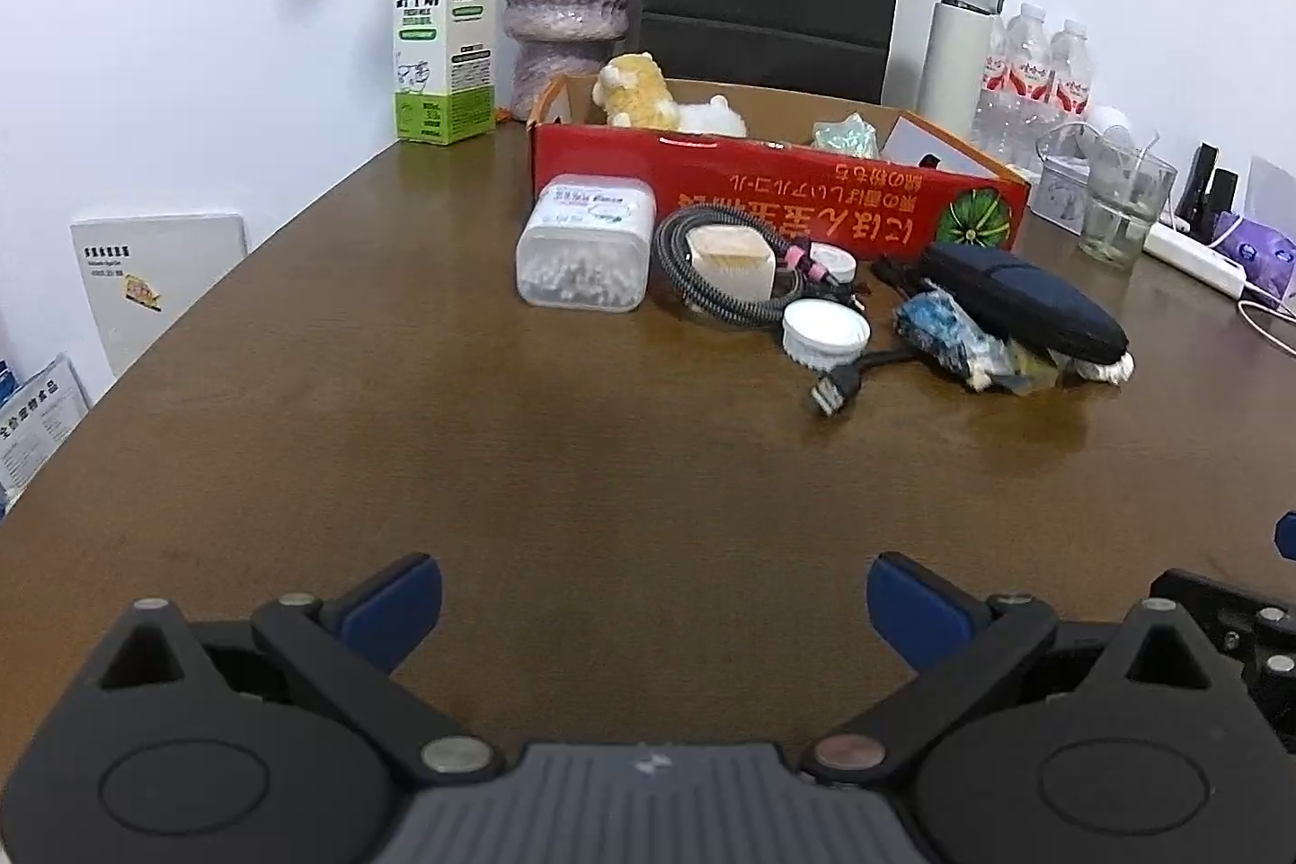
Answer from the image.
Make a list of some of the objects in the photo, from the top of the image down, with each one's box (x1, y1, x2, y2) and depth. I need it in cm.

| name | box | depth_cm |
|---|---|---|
| plastic water bottle | [1002, 4, 1057, 171] | 66.6 |
| plastic water bottle | [972, 14, 1008, 156] | 68.8 |
| plastic water bottle | [1050, 19, 1093, 120] | 63.7 |
| plush toy | [592, 53, 679, 131] | 49.6 |
| red cardboard box | [529, 76, 1028, 260] | 38.2 |
| plush toy | [678, 95, 748, 138] | 51.6 |
| glass cup | [1079, 140, 1176, 272] | 46.2 |
| clear plastic container | [1028, 153, 1088, 234] | 56.6 |
| clear plastic container | [516, 174, 655, 312] | 30.7 |
| white power strip | [1144, 223, 1246, 299] | 52.0 |
| clear plastic container | [687, 225, 777, 302] | 32.0 |
| white round lid | [811, 243, 857, 283] | 38.5 |
| white round lid | [784, 299, 871, 353] | 30.0 |

